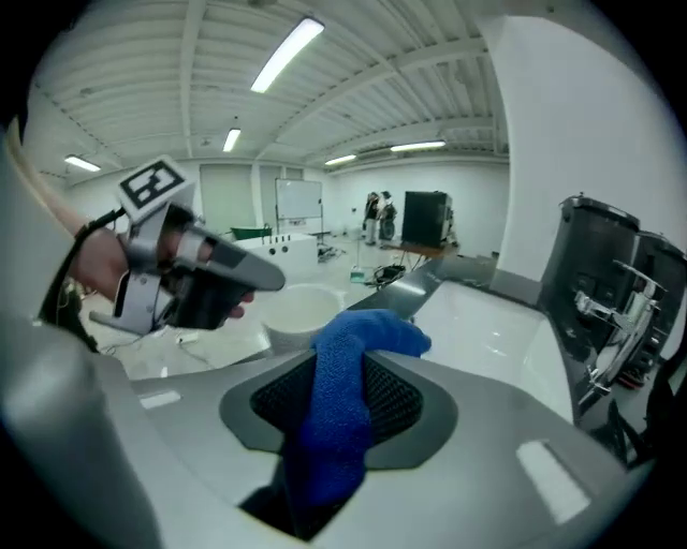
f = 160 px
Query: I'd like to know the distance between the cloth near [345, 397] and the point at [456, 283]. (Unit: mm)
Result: 445 millimeters
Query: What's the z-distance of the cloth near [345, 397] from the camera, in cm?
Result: 8.0 centimeters
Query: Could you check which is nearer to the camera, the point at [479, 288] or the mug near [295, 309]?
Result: the mug near [295, 309]
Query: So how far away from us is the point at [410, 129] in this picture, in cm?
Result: 256.0 centimeters
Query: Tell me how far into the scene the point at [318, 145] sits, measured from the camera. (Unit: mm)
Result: 3732 millimeters
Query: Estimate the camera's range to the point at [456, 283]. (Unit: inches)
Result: 15.5 inches
